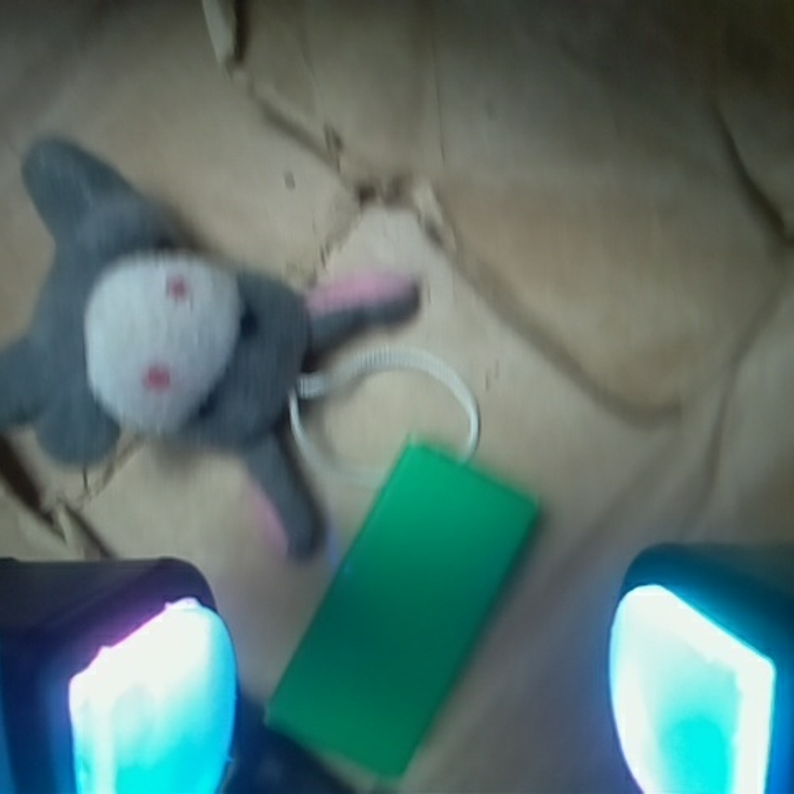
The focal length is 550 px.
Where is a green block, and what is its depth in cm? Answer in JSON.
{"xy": [369, 677], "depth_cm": 10.1}
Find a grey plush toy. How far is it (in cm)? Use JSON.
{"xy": [153, 338], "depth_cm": 8.5}
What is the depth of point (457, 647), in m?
0.101
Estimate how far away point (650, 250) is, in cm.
11.2
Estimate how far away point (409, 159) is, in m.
0.120
